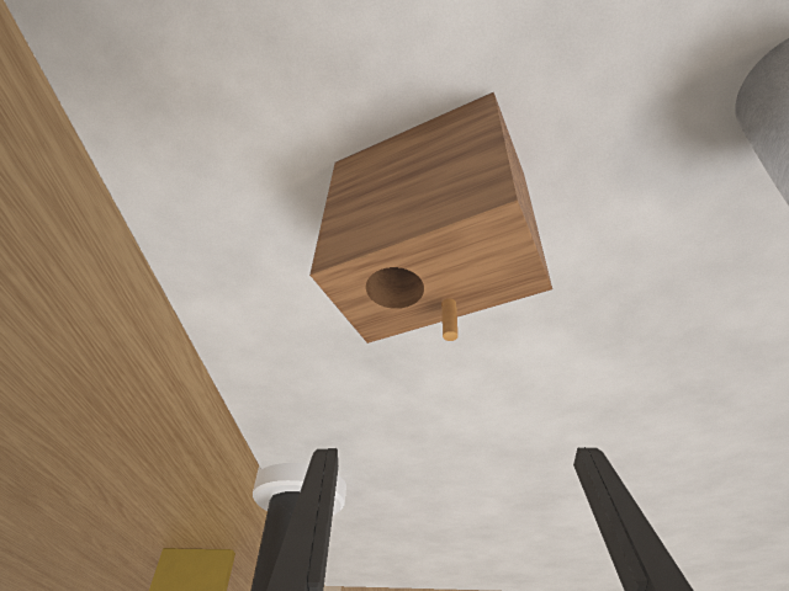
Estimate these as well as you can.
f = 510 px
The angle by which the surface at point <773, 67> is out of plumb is 6°.
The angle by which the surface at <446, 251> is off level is 0°.
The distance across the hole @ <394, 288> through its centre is 2.2cm.
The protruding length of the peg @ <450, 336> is 1.6cm.
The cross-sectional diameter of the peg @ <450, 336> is 0.6cm.
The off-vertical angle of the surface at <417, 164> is 0°.
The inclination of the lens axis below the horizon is 44°.
